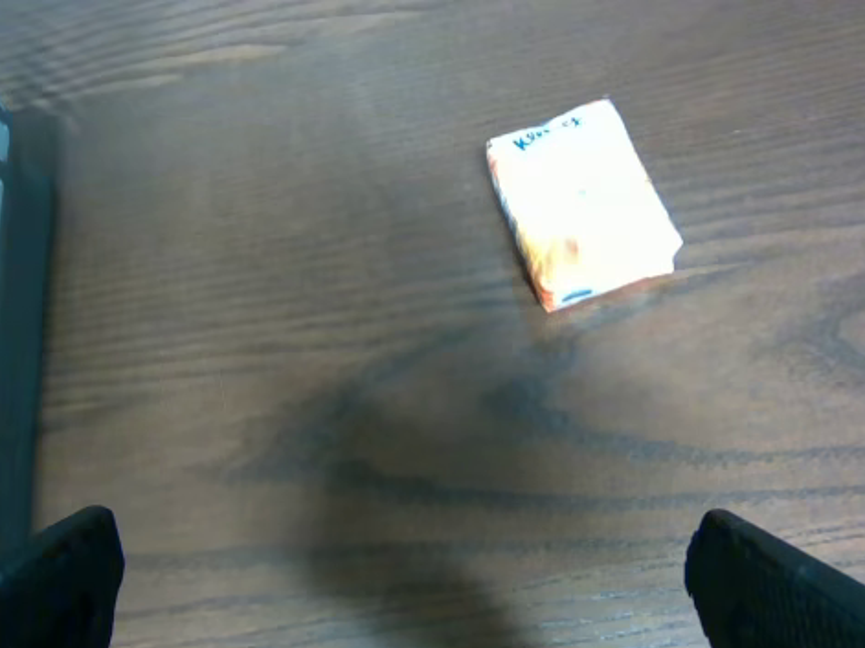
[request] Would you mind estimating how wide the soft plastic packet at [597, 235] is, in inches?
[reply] 2.1 inches.
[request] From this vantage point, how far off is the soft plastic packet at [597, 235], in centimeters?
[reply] 22.4 centimeters.
